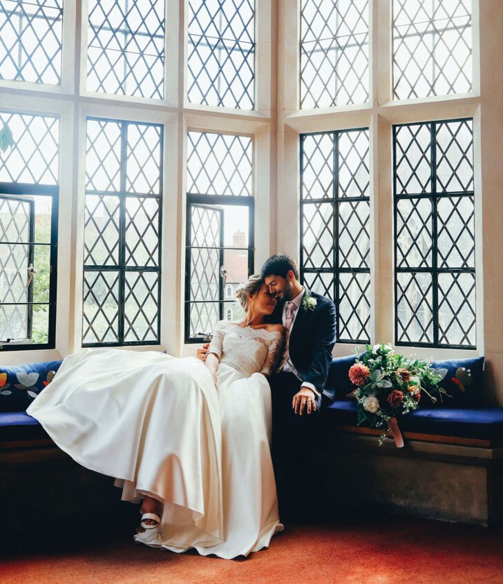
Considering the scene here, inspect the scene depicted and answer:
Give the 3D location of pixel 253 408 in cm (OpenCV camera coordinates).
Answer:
(1, 72, 337)

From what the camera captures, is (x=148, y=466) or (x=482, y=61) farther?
(x=482, y=61)

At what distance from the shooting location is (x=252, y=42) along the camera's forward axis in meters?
5.05

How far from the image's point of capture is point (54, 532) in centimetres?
331

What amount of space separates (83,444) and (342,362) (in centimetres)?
204

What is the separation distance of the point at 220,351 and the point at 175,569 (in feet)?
5.09

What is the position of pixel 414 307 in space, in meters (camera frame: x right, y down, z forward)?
(1.37, 0.13, 4.59)

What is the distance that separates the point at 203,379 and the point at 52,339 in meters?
1.80

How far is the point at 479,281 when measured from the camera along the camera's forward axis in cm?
428

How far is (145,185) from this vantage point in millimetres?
4801

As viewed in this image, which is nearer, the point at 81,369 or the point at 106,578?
the point at 106,578

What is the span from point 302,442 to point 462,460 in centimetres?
100

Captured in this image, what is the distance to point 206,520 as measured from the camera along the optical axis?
9.92 ft

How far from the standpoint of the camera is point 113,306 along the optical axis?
466 cm

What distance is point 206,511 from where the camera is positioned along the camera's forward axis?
9.92ft

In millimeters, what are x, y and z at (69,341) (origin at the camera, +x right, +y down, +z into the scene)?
(-1466, 398, 4398)

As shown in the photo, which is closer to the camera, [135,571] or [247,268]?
[135,571]

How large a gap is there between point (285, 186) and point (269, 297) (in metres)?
1.26

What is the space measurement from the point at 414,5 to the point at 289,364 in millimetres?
3272

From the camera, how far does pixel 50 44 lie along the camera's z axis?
180 inches

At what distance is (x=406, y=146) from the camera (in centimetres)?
468

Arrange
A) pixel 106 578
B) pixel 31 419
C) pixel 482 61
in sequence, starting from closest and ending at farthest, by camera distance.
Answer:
1. pixel 106 578
2. pixel 31 419
3. pixel 482 61

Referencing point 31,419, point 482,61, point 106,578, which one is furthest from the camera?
point 482,61
